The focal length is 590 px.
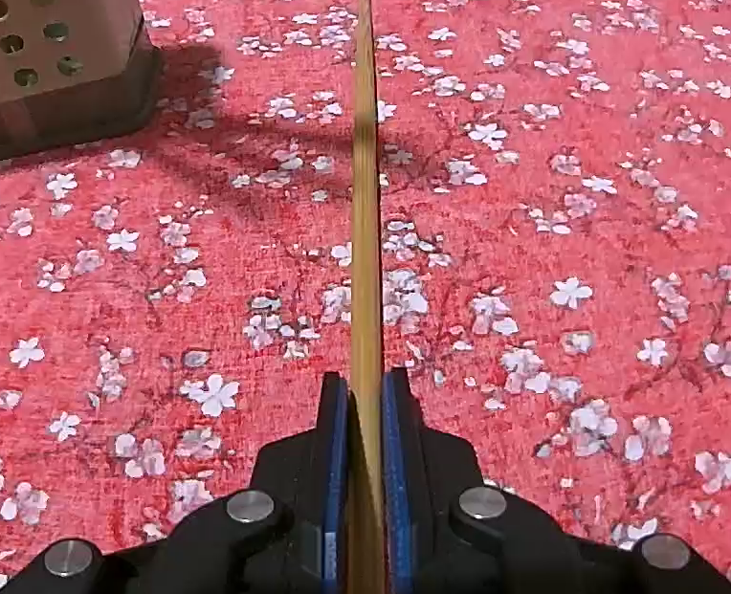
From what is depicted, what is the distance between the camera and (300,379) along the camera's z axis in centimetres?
13.6

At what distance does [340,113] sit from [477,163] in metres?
0.051

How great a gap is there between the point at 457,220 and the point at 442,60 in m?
0.083

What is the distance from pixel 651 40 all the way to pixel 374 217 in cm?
16.7

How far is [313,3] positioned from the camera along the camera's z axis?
24.1 cm

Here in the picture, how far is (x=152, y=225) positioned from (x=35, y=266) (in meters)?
0.040

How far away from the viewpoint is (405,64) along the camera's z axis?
20.9 centimetres

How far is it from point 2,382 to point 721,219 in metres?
0.214

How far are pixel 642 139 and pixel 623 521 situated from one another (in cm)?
13.0

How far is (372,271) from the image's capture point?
14.3 centimetres

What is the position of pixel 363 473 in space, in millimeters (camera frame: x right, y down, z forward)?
(0, 34, 109)

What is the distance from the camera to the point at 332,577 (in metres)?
0.069

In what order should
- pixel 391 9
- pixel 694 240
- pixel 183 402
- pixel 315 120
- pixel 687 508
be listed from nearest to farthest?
pixel 687 508
pixel 183 402
pixel 694 240
pixel 315 120
pixel 391 9

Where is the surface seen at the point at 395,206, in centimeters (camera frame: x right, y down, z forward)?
(0.9, -2.6, 16.7)

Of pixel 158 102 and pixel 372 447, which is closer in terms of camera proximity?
pixel 372 447

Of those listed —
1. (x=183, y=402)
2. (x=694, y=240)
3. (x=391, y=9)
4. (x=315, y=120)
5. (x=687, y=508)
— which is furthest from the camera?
(x=391, y=9)

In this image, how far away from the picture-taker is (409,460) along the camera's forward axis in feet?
0.297

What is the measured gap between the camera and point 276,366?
13.8 centimetres

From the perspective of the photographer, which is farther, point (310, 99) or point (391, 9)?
point (391, 9)

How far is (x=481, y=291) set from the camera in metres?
0.148

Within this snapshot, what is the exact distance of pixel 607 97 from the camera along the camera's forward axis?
0.196 m

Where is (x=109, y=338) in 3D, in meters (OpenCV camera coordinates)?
(-0.067, 0.012, 0.144)
